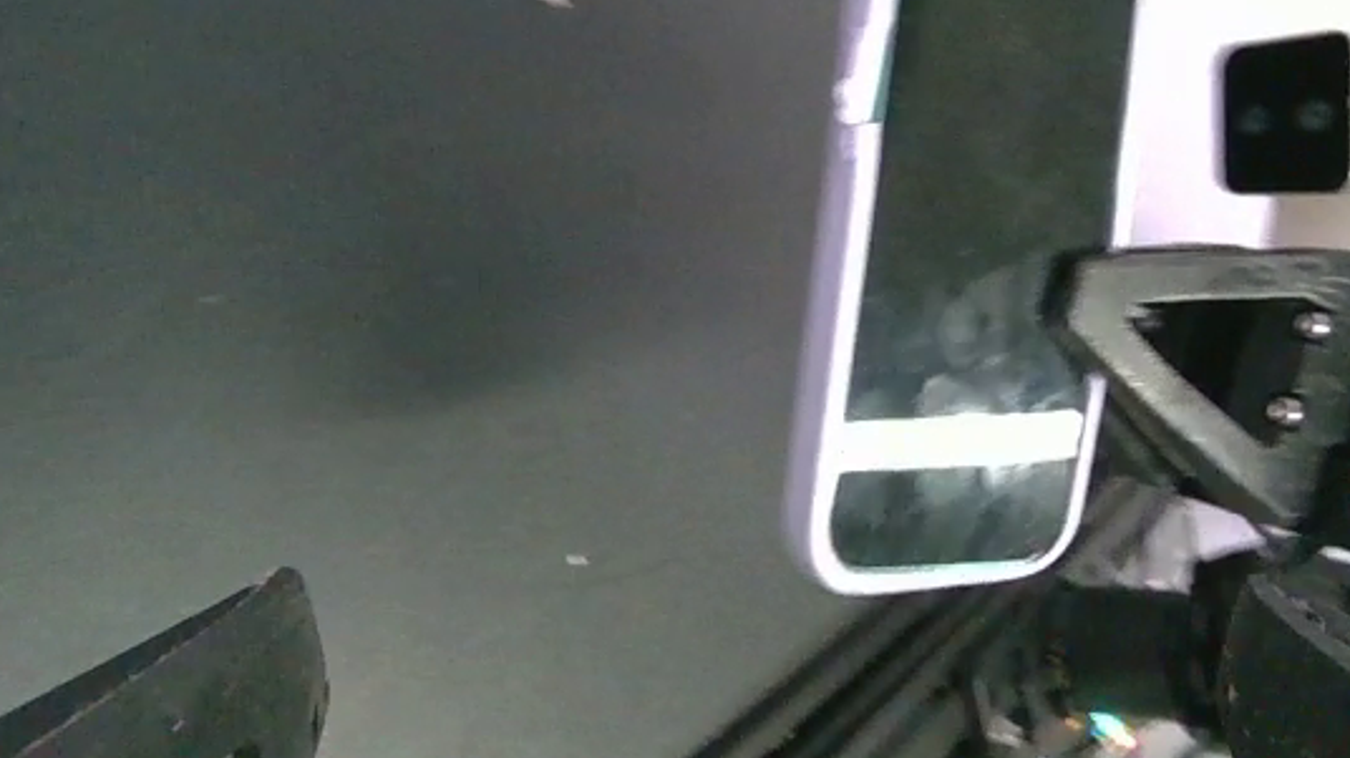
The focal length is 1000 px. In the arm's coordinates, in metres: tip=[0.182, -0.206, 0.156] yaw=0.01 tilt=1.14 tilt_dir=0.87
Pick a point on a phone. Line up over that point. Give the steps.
Phone: pixel (945, 429)
Going straight down, the gripper lands at: (115, 621)
Offset right in the image ≈ 0.098 m
Offset up in the image ≈ 0.039 m
Image right, in the arm's axes = (cos(yaw), sin(yaw)) = (cos(0.01), sin(0.01)) = (1.000, 0.010)
Image up, in the arm's axes = (-sin(yaw), cos(yaw)) = (-0.010, 1.000)
Move = offset right * image right + offset up * image up = 0.098 * (1.000, 0.010) + 0.039 * (-0.010, 1.000) = (0.098, 0.040) m
Target = tip + move = (0.182, -0.206) + (0.098, 0.040) = (0.280, -0.166) m
Distance to move = sqrt(0.098^2 + 0.040^2) = 0.106 m
Already lined up (within 0.02 m)? 0.106 >= 0.02, so no
